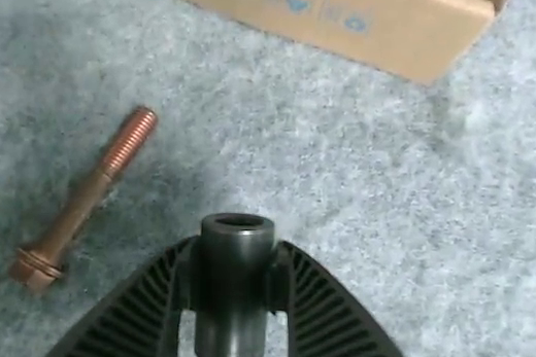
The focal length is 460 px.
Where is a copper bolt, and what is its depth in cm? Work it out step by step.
Location: (35, 269)
Opposite edges: (22, 283), (156, 124)
Span in pixels = √((156 − 22)² + (283 − 124)²) = 208 px
True span ≈ 7.1 cm
Depth = focal length × true span ÷ span in pixels = 460 × 7.1 ÷ 208 = 15.7 cm
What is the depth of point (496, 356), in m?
0.163
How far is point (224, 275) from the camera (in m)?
0.115
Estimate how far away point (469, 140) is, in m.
0.184
